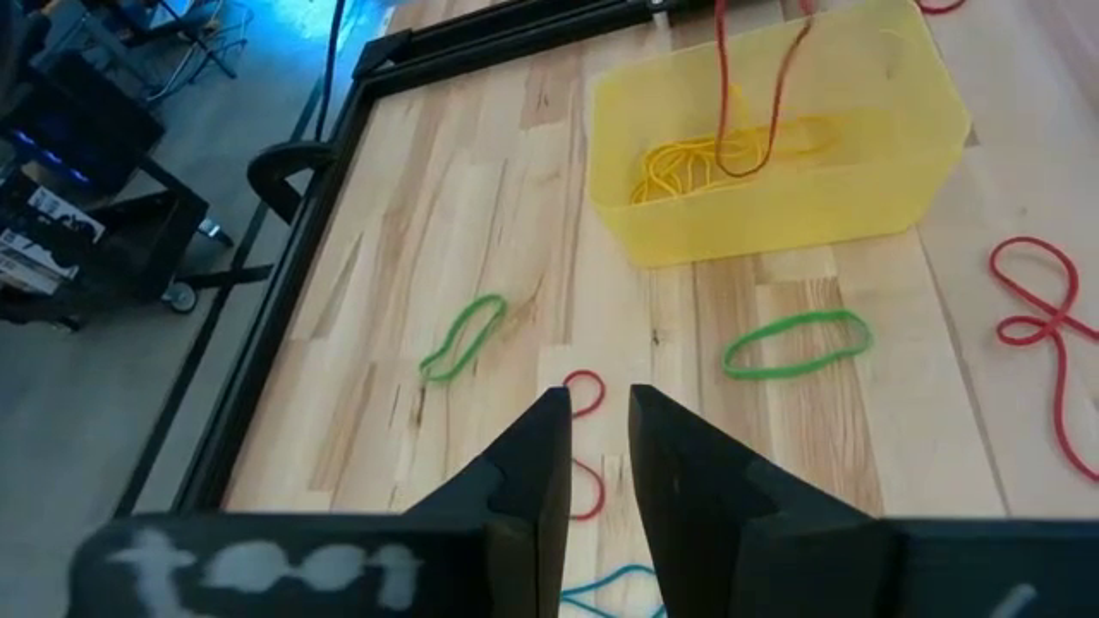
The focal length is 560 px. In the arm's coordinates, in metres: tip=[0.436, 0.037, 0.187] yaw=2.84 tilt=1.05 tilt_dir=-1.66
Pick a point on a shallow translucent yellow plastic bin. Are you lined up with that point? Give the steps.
Shallow translucent yellow plastic bin: pixel (868, 79)
Spot straight below the gripper: (718, 598)
Error right in the picture ≈ 0.146 m
Error up in the picture ≈ 0.277 m
Picture right, in the arm's axes = (cos(yaw), sin(yaw)) = (cos(2.84), sin(2.84)) = (-0.955, 0.297)
Picture up, in the arm's axes = (-sin(yaw), cos(yaw)) = (-0.297, -0.955)
Move = error right × picture right + error up × picture up = 0.146 × (-0.955, 0.297) + 0.277 × (-0.297, -0.955) = (-0.222, -0.221) m
Goal = tip + move = (0.436, 0.037) + (-0.222, -0.221) = (0.214, -0.184) m
Distance to move = √((-0.222)² + (-0.221)²) = 0.313 m
Lined up (within 0.02 m)? 0.313 ≥ 0.02, so no
